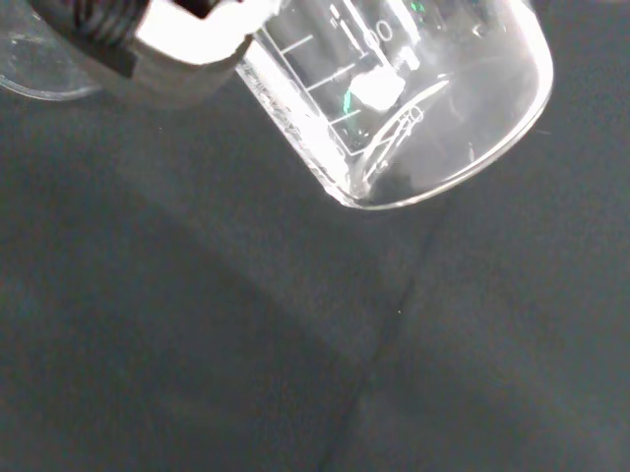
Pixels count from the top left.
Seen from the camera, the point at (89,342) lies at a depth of 0.230 meters.
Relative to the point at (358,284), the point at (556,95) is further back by 0.109 meters.
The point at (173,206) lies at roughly 0.256 meters from the camera.
